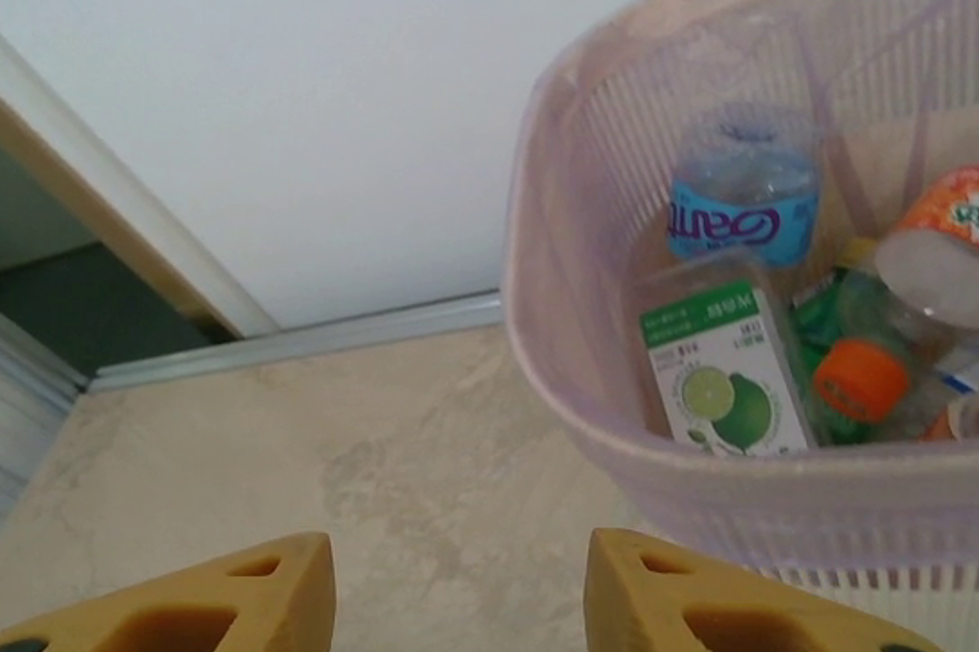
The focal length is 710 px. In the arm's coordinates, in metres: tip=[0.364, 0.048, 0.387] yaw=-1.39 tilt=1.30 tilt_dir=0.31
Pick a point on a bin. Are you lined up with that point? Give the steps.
Bin: at (882, 22)
Spot straight below the gripper: below the image
Offset right in the image ≈ 0.150 m
Offset up in the image ≈ 0.262 m
Image right, in the arm's axes = (cos(yaw), sin(yaw)) = (cos(-1.39), sin(-1.39)) = (0.180, -0.984)
Image up, in the arm's axes = (-sin(yaw), cos(yaw)) = (0.984, 0.180)
Move = offset right * image right + offset up * image up = 0.150 * (0.180, -0.984) + 0.262 * (0.984, 0.180) = (0.285, -0.100) m
Goal = tip + move = (0.364, 0.048) + (0.285, -0.100) = (0.649, -0.052) m
Length of the move = sqrt(0.285^2 + (-0.100)^2) = 0.302 m
Lined up (within 0.02 m)? 0.302 >= 0.02, so no
